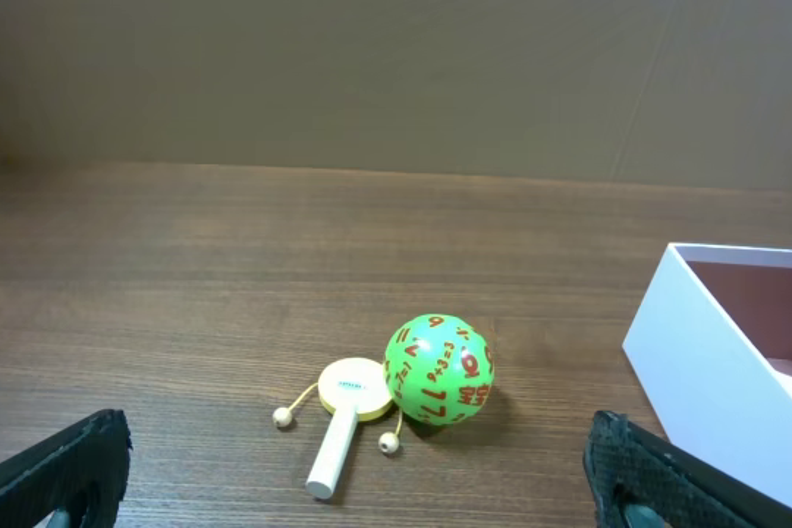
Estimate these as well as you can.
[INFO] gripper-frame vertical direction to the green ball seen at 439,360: down
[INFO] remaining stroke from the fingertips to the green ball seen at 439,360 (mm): 142
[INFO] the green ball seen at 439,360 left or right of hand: right
